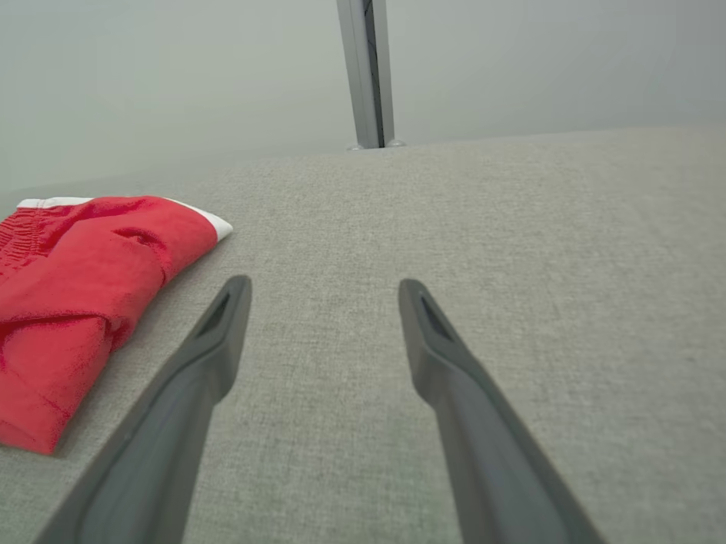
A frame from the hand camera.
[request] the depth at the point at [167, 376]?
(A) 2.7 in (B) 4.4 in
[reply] (A) 2.7 in
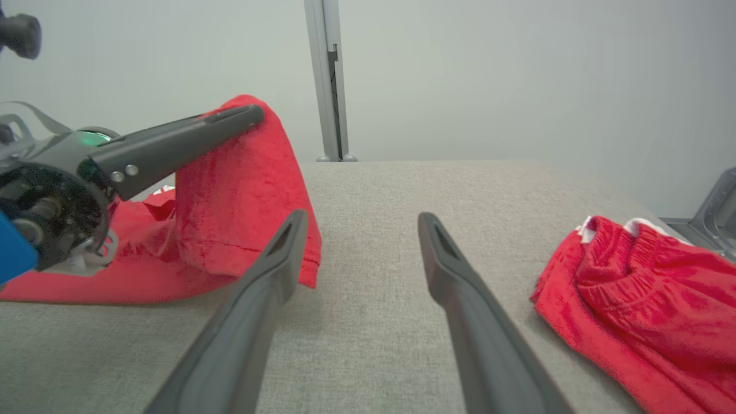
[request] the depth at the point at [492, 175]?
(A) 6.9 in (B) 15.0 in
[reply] (B) 15.0 in
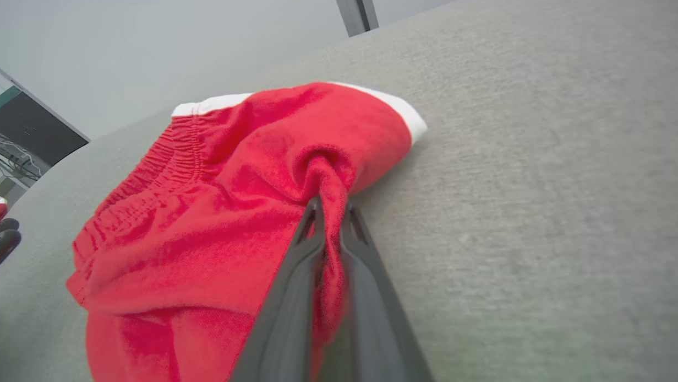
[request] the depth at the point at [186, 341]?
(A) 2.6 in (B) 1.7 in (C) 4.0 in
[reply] (C) 4.0 in
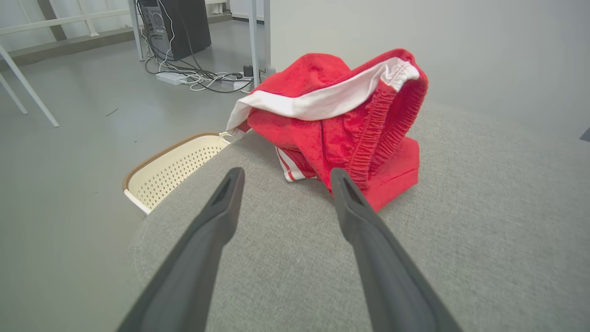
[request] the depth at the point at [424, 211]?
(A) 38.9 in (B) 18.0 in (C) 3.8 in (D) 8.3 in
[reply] (D) 8.3 in
